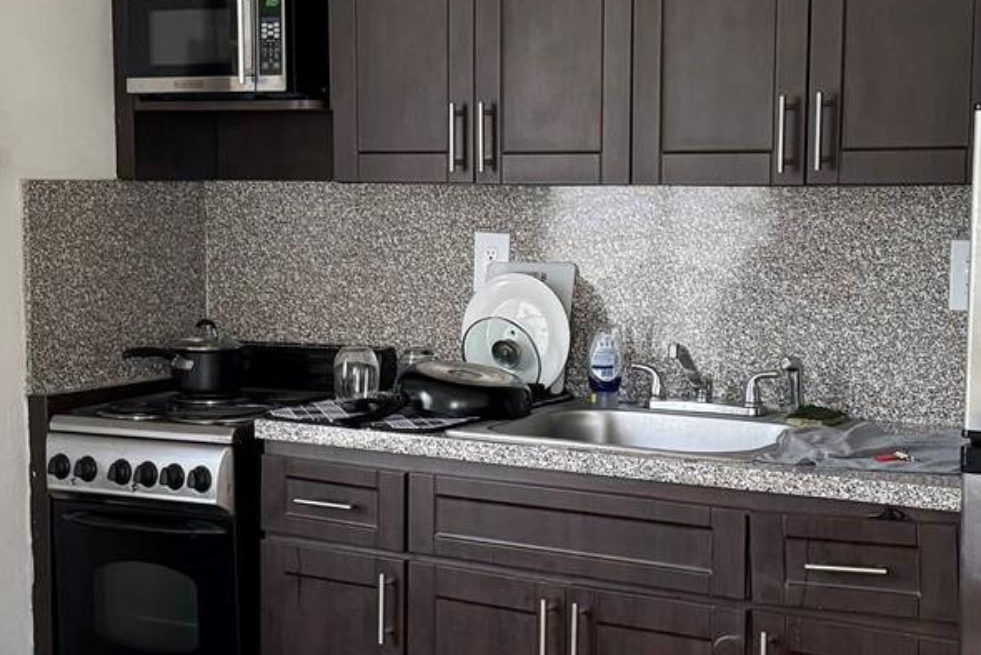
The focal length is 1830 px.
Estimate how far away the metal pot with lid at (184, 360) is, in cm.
431.2
